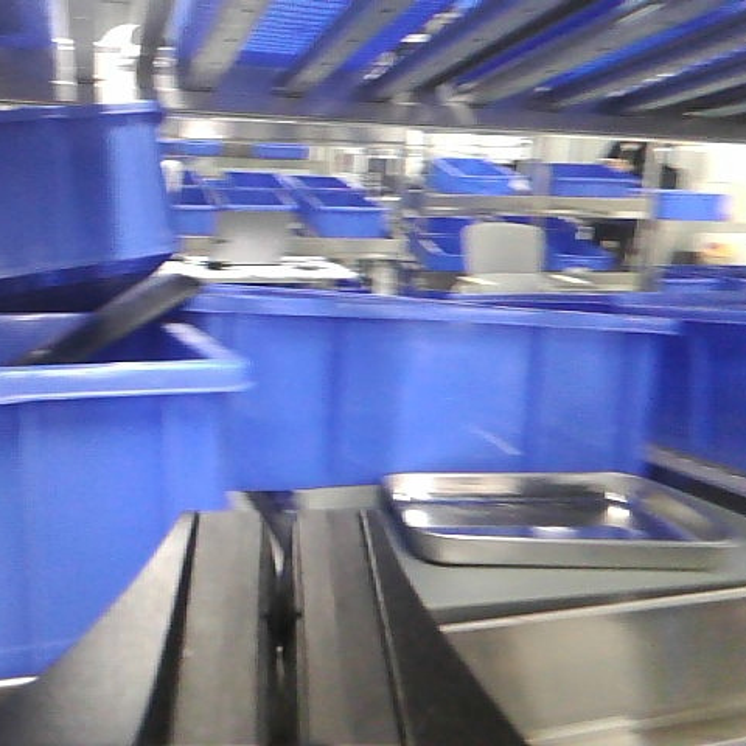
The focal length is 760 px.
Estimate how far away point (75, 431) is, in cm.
39.4
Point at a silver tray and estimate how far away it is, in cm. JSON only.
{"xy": [592, 519], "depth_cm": 64.4}
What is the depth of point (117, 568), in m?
0.412
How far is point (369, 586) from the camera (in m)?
0.096
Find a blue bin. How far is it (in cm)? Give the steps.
Position in the image: (375, 387)
Edges: (426, 470), (430, 303)
Apparent size = √((430 − 426)² + (470 − 303)²) = 167 px
True size ≈ 15.3 cm
Depth = focal length × true size / apparent size = 760 × 15.3 / 167 = 69.6 cm
